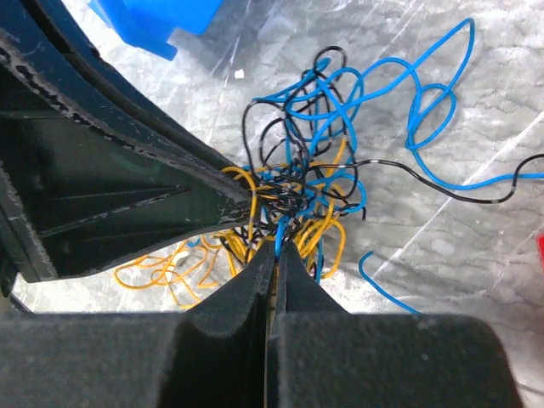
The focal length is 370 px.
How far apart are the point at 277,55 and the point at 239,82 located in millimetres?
29

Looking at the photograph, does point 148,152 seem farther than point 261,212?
No

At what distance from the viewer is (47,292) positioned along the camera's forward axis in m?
0.34

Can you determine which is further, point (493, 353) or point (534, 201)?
point (534, 201)

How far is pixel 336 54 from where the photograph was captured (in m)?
0.19

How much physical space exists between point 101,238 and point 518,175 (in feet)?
0.56

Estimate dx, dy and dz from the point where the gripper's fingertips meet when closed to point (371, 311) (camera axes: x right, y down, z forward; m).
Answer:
(0.048, 0.037, 0.038)

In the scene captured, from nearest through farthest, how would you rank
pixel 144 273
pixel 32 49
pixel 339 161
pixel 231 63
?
1. pixel 32 49
2. pixel 339 161
3. pixel 231 63
4. pixel 144 273

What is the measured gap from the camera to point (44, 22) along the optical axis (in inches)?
4.03

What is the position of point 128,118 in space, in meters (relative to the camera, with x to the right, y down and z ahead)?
(-0.044, -0.027, 0.117)

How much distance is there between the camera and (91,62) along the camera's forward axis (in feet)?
0.38

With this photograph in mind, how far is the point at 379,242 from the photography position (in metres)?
0.18

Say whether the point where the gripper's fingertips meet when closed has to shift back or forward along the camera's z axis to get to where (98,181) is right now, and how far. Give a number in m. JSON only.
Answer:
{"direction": "back", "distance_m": 0.024}

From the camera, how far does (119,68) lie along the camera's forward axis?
11.12 inches

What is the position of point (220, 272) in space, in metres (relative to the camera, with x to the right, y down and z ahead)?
(-0.032, 0.043, 0.237)

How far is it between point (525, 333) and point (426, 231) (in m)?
0.06

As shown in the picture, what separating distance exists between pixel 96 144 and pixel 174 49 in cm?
12.2

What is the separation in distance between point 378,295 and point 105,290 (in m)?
0.22

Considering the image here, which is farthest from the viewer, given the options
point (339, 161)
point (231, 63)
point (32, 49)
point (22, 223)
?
point (231, 63)

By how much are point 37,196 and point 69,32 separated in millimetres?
50

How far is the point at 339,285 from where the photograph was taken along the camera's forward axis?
0.641 feet

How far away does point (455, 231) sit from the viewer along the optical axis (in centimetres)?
16.6

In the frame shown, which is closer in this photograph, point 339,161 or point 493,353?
point 493,353

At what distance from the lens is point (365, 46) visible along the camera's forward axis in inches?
7.30

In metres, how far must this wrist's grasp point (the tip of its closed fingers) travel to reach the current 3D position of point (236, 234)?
0.03

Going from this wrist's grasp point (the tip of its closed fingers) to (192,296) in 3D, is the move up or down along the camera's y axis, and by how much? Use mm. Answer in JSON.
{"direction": "down", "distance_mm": 44}

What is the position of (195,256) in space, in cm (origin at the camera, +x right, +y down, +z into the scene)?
(-5.0, 3.5, 24.7)
